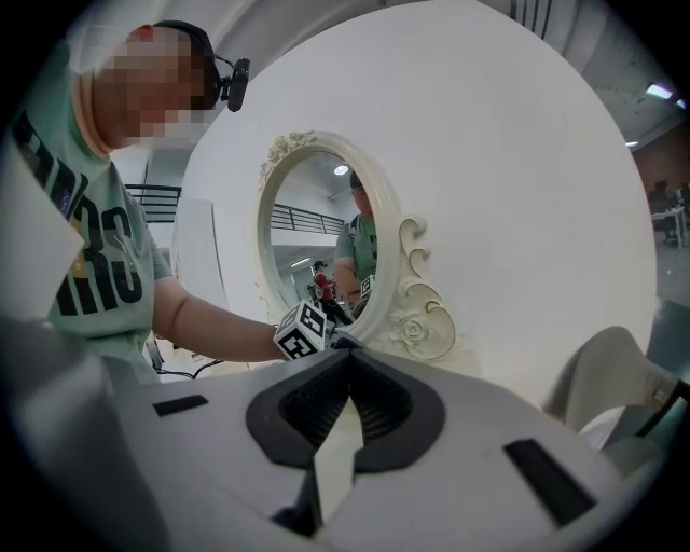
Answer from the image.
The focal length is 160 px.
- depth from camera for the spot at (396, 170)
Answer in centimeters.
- 31.0 centimeters
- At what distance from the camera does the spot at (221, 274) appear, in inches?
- 38.4 inches
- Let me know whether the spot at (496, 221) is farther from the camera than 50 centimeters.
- No
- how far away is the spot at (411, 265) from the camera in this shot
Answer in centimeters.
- 32.0 centimeters
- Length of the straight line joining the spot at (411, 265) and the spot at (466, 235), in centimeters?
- 12.4 centimeters
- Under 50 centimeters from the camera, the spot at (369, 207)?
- Yes
